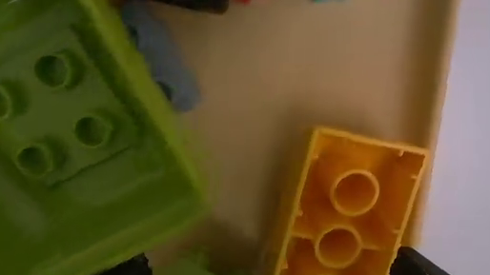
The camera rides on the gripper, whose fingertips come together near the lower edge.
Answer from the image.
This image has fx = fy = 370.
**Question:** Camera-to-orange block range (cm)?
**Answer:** 10.1

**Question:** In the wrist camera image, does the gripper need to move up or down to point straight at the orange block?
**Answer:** up

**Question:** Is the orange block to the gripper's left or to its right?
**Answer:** right

